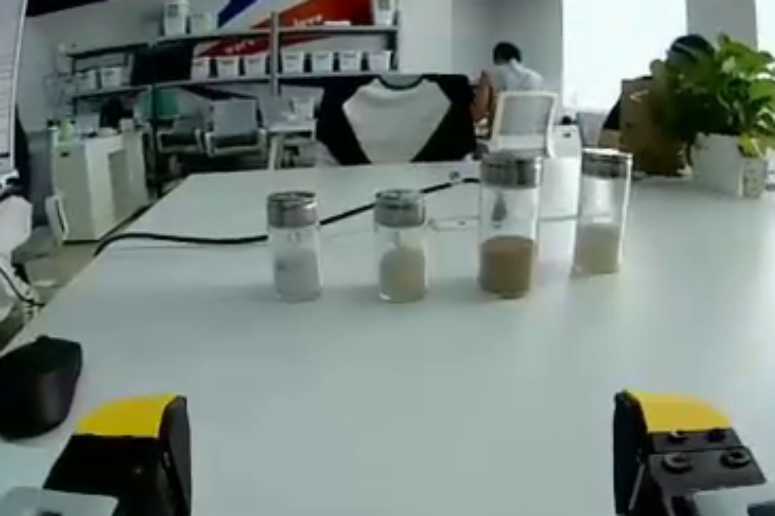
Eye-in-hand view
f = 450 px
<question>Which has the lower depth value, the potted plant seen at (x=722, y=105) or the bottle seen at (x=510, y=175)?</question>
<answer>The bottle, by the look of it.</answer>
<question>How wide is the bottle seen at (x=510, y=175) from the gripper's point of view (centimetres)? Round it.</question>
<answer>Somewhere near 5 cm.</answer>
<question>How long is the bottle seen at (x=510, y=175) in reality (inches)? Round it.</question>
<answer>5 in, roughly.</answer>
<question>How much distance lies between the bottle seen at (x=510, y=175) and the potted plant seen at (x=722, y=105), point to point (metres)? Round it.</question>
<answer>Straight line: 0.74 m.</answer>
